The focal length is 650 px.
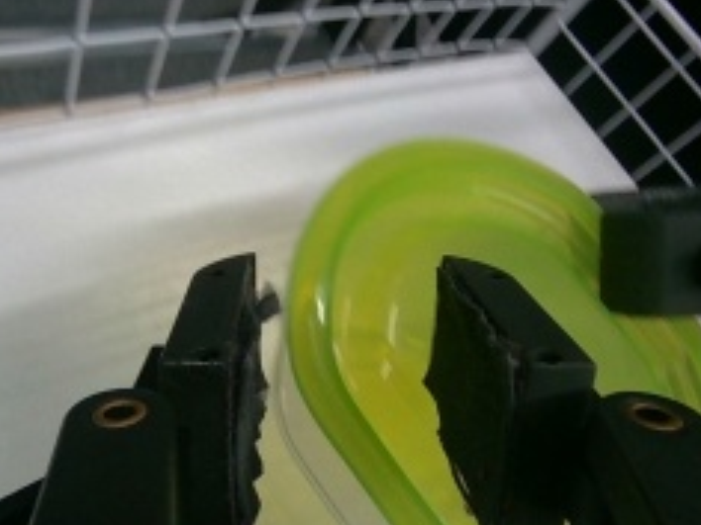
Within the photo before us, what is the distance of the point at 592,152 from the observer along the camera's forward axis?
30.1cm

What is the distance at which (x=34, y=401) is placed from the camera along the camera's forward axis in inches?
5.32

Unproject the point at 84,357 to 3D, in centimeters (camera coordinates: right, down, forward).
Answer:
(-6.3, 2.2, 14.6)

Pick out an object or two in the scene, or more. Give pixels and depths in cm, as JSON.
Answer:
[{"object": "container", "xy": [533, 232], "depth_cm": 15.2}]

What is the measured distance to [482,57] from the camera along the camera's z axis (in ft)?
0.981

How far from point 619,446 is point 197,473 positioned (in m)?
0.045

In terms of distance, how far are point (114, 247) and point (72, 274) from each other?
0.044 ft

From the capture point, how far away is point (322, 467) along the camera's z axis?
161 mm

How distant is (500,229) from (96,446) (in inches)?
4.34

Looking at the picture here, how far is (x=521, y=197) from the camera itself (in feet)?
0.496

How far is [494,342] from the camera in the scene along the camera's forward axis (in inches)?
3.17

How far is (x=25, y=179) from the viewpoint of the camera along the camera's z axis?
6.35 inches

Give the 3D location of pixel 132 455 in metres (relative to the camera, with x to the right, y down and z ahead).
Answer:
(-0.021, 0.019, 0.060)

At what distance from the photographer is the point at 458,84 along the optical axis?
27.8cm

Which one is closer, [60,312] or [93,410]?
[93,410]

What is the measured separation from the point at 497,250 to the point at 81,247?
102 millimetres

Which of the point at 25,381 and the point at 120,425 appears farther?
the point at 25,381

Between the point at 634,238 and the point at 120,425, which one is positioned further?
the point at 634,238
